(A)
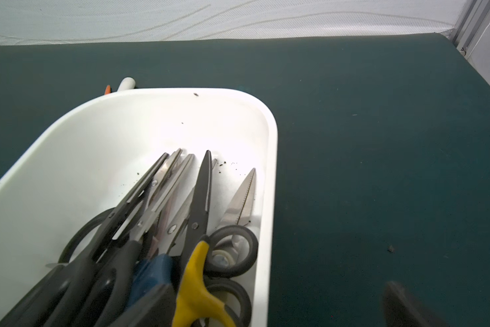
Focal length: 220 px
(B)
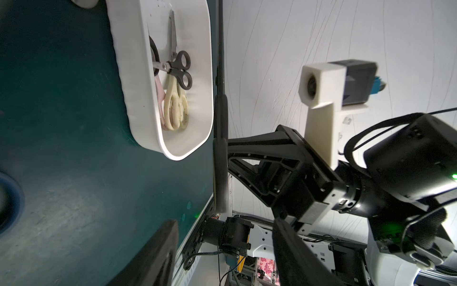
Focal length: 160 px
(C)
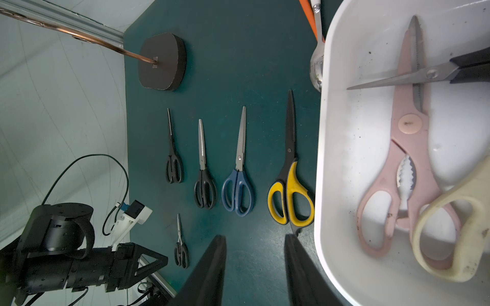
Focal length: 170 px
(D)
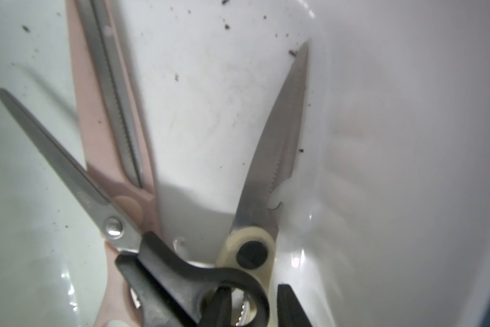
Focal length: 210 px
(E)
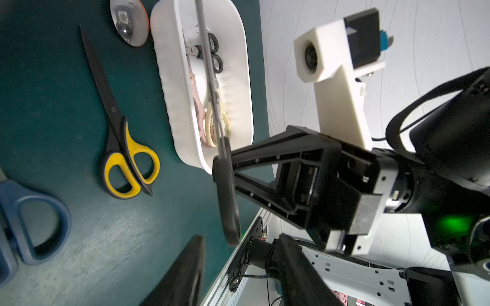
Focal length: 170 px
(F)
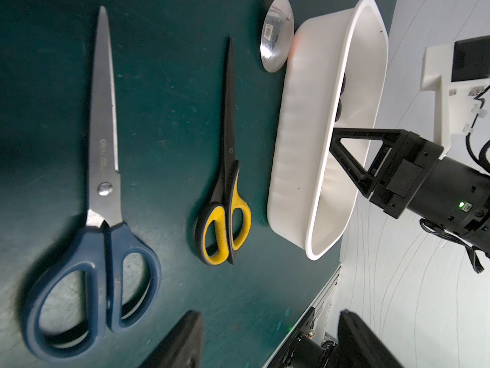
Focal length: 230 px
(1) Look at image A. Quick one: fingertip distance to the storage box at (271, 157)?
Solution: around 0.07 m
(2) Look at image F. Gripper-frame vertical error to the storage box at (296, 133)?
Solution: 0.04 m up
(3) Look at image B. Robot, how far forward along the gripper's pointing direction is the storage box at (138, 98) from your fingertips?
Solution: around 0.13 m
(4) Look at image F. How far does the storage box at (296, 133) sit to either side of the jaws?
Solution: 0.02 m to the right
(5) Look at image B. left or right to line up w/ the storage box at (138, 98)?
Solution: left
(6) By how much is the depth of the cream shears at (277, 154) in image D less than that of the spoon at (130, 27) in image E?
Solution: 0.10 m
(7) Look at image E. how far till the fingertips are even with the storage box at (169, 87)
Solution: around 0.17 m
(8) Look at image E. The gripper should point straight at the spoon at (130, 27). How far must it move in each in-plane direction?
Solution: 0.13 m to the left, 0.12 m up
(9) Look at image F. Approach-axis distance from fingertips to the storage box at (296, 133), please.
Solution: around 0.16 m
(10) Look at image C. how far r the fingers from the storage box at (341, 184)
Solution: around 0.13 m
